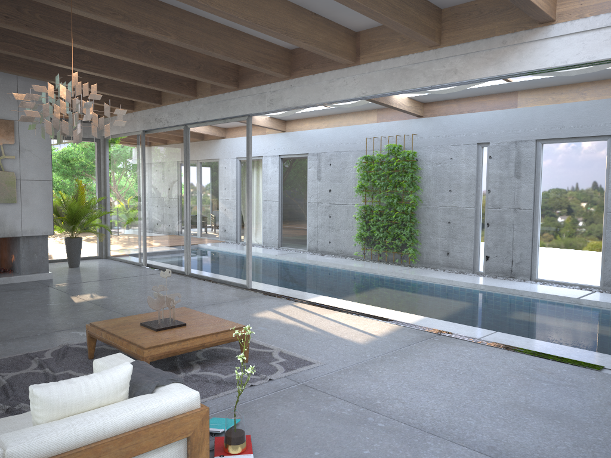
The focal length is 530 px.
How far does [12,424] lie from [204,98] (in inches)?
267

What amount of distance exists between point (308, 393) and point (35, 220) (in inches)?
268

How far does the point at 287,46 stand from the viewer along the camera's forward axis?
281 inches

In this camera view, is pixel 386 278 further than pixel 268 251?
No

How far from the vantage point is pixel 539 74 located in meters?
8.07

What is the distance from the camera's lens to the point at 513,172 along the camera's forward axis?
9.49 m

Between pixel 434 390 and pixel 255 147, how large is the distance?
37.0ft

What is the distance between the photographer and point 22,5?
19.6 ft

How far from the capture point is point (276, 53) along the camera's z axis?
7.10 m

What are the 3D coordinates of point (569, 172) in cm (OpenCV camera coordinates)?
(443, -95, 889)

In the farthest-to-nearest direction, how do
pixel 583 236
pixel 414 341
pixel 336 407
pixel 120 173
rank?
pixel 120 173
pixel 583 236
pixel 414 341
pixel 336 407

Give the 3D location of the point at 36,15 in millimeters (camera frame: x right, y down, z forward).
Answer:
(-3094, -2462, 6091)

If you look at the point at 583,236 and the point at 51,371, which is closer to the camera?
the point at 51,371

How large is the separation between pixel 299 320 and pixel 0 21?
4783 millimetres

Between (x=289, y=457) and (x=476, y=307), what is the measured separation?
507cm

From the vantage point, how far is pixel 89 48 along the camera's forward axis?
6.54 metres

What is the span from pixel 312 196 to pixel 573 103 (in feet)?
20.6

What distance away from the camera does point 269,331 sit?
5.95 metres

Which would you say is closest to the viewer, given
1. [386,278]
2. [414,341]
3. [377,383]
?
[377,383]

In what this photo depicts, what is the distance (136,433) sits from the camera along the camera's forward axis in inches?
101

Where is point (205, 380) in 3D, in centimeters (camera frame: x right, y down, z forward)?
(-82, 125, 434)

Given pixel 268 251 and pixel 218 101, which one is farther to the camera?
pixel 268 251

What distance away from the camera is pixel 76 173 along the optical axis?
11.5 m
